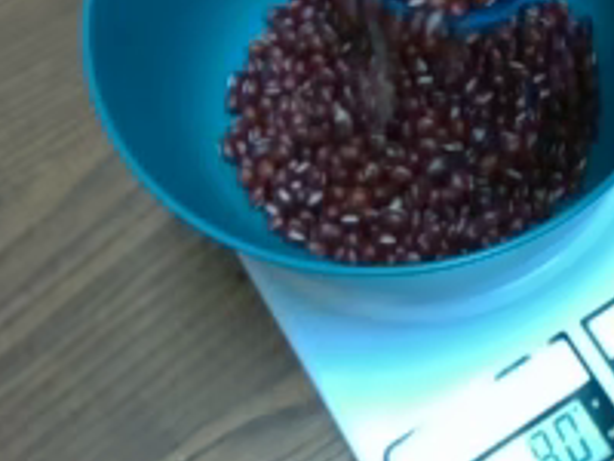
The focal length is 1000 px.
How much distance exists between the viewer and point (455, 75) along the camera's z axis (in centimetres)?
31.0

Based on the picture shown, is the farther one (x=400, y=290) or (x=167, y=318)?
(x=167, y=318)

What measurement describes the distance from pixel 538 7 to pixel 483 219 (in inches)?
3.06

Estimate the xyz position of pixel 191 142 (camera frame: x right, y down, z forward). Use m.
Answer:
(-0.033, -0.027, 0.319)

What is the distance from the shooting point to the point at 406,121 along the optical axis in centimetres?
30.6

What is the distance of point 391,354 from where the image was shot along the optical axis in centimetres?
31.7

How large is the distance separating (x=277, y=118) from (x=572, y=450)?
5.40 inches

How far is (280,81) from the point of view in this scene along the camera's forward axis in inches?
12.89

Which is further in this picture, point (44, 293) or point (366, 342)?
point (44, 293)

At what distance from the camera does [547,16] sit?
0.318 m

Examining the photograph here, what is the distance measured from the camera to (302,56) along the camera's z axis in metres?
0.327

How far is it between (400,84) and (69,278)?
0.141 meters

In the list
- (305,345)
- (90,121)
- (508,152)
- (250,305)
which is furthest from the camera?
(90,121)

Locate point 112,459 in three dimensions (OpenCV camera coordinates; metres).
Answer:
(-0.059, 0.073, 0.349)

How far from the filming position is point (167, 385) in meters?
0.354

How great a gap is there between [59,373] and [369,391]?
11.0 centimetres

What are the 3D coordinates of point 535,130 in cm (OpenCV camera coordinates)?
(7.0, -3.1, 30.3)

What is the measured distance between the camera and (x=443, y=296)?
31.3 cm

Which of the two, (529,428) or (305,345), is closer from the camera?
(529,428)

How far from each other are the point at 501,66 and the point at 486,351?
90mm

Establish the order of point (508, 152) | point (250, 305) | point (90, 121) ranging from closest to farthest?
point (508, 152) < point (250, 305) < point (90, 121)

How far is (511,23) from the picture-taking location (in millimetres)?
316

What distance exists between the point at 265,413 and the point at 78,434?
60 mm
